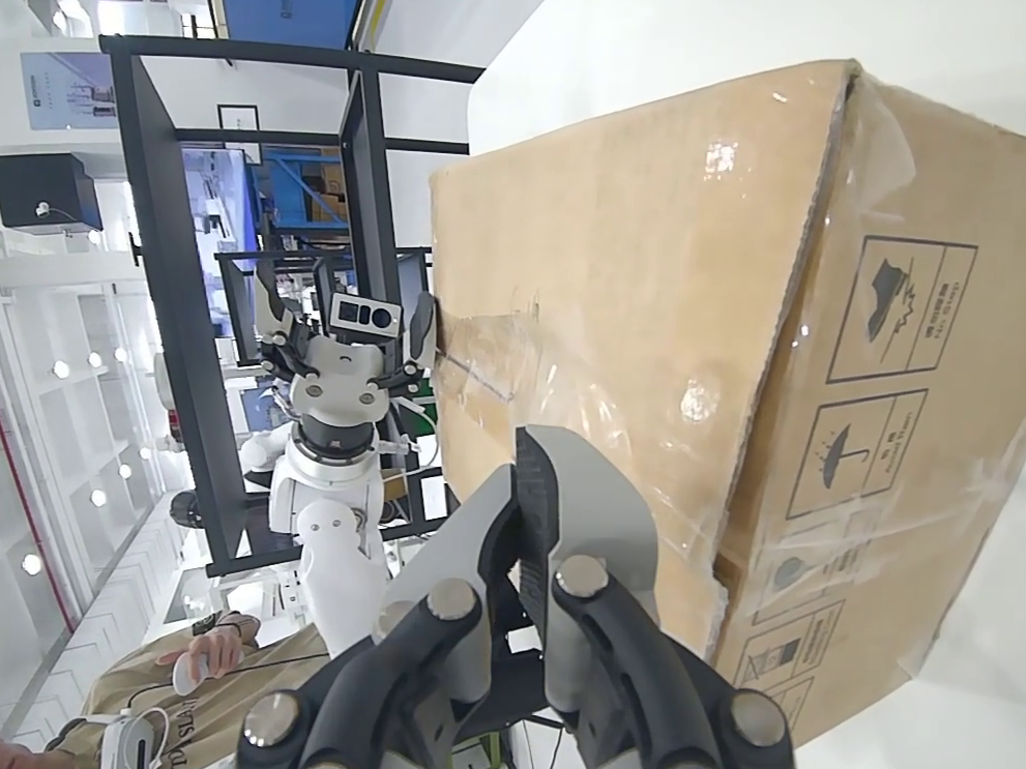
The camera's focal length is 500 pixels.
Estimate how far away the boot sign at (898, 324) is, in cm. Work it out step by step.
Real size ≈ 3.3 cm
Opposite edges: (884, 375), (922, 240)
Size in the image = √((922 − 884)² + (375 − 240)²) = 140 px
Depth = focal length × real size ÷ size in the image = 500 × 3.3 ÷ 140 = 11.8 cm
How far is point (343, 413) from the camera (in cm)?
38.1
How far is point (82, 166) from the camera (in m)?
2.703
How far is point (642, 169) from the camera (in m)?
0.139
